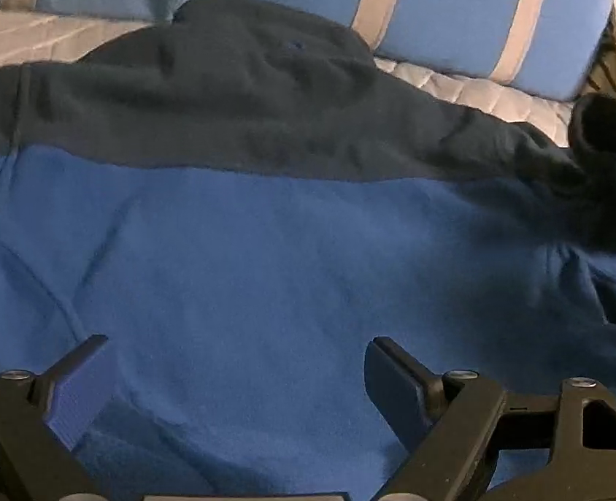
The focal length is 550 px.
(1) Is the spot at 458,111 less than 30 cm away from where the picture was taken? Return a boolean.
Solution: False
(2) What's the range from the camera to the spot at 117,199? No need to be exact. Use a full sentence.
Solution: Relative to the camera, the spot at 117,199 sits at a depth of 30 cm.
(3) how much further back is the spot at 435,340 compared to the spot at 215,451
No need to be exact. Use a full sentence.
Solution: Along the optical axis, the spot at 435,340 is offset behind the spot at 215,451 by 9 cm.
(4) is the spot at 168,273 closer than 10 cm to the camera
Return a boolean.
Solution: False
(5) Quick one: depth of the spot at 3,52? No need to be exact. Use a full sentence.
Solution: In this image, the depth of the spot at 3,52 is roughly 39 cm.
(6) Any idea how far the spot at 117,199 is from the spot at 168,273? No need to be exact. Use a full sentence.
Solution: In the real scene, the spot at 117,199 and the spot at 168,273 are separated by 6 cm, point to point.
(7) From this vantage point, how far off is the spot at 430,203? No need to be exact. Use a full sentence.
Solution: Looking through the camera, the spot at 430,203 is about 40 cm away.
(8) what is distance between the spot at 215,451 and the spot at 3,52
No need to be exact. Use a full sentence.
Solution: A string stretched from the spot at 215,451 to the spot at 3,52 would measure 39 cm.
